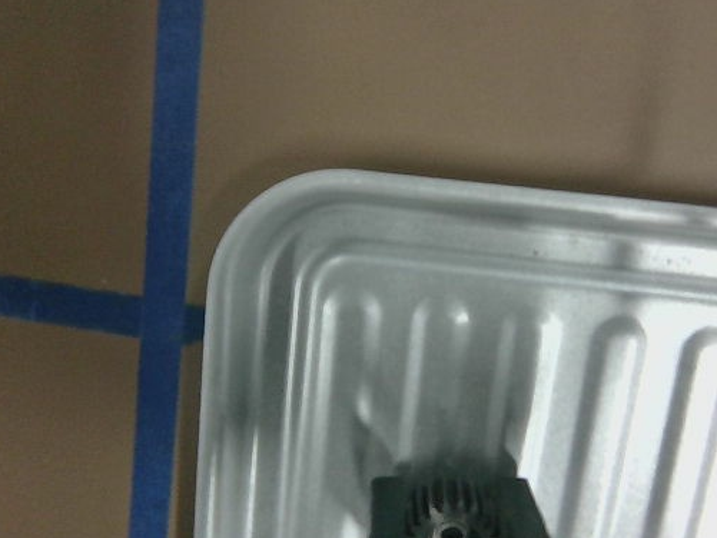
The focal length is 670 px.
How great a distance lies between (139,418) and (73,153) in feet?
0.210

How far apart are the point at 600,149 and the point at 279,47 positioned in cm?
7.3

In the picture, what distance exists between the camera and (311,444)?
15.8cm

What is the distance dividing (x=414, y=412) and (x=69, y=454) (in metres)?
0.086

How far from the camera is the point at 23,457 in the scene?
0.556ft

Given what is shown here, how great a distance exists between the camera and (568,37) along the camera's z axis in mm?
139

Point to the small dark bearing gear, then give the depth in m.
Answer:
[440,535], 0.137 m

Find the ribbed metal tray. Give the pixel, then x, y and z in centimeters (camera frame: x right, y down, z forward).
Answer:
(299, 282), at (-1.3, 0.3, 15.2)

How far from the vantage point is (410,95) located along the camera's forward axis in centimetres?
14.4

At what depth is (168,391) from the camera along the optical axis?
0.162m

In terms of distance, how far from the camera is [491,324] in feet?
0.488

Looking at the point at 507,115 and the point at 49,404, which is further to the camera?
the point at 49,404

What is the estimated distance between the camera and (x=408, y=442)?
0.155 m

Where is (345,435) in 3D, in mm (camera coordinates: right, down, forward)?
(-3, 39, 157)

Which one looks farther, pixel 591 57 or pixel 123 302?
pixel 123 302

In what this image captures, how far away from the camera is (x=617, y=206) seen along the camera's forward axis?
0.139 m

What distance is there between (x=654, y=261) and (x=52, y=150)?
137mm

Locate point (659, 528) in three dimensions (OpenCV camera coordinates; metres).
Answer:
(0.071, 0.062, 0.152)
